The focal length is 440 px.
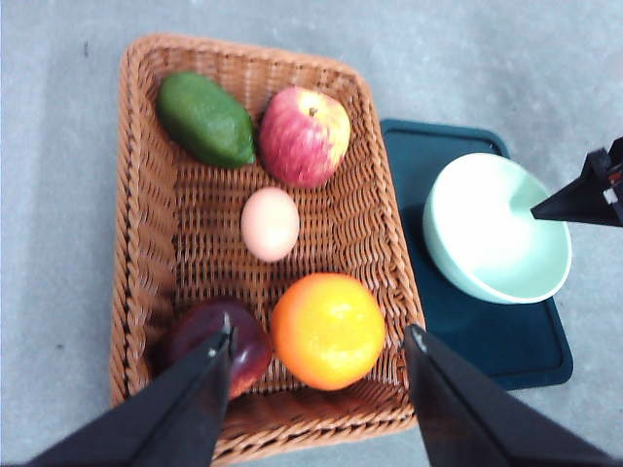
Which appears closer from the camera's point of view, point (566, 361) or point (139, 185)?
point (139, 185)

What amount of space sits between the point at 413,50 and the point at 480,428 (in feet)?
1.70

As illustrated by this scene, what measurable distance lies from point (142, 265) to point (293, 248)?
125 millimetres

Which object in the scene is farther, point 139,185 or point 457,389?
point 139,185

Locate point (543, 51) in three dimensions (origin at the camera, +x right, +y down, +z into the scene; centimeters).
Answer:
(30.3, -25.1, 61.3)

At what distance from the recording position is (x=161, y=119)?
33.4cm

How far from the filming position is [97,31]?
393 mm

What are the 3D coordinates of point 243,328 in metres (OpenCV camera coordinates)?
(-0.048, 0.057, 0.263)

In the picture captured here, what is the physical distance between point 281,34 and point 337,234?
9.23 inches

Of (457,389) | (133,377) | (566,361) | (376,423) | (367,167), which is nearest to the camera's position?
(457,389)

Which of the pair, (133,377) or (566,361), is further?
(566,361)

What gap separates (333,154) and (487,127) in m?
0.26

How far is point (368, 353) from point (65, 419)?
19.2 centimetres

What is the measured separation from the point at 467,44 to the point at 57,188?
49.0cm

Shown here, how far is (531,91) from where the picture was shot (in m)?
0.57

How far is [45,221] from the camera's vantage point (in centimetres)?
31.7

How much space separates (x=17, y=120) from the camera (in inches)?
13.35

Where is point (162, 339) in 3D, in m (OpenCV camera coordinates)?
(-0.097, 0.064, 0.265)

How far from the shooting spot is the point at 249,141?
34.2 centimetres

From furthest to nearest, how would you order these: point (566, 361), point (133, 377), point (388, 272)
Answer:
point (566, 361) > point (388, 272) > point (133, 377)

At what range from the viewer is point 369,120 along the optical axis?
371 mm

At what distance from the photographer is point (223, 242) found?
13.47 inches

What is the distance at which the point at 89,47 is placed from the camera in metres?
0.38
